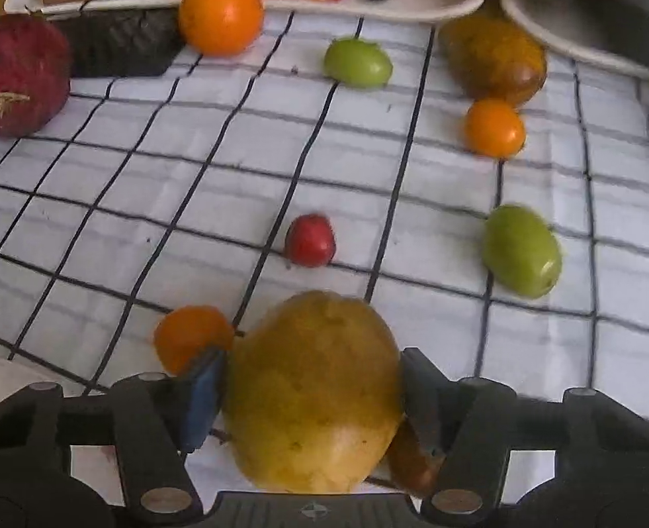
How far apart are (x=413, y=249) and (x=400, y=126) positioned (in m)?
0.07

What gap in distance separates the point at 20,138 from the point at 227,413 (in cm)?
24.5

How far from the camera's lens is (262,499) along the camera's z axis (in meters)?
0.06

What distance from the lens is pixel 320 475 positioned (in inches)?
4.41

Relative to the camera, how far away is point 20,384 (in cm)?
14.8

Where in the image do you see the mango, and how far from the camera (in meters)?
[313, 391], 0.114 meters

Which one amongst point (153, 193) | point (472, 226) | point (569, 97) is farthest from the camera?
point (569, 97)

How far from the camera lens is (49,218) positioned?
0.22 m

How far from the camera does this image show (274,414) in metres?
0.11

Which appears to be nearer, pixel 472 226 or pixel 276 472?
pixel 276 472

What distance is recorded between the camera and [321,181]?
226 millimetres

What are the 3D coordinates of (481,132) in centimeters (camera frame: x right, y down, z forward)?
(7.4, -6.1, 22.0)

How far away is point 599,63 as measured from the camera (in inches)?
10.01

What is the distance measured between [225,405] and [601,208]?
0.19 m

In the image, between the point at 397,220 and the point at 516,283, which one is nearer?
the point at 516,283

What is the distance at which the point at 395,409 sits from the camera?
0.393 feet

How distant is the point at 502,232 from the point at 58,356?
18.8cm

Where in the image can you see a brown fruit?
[409,461]

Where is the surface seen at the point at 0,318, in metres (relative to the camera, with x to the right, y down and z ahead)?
(-0.150, 0.027, 0.195)
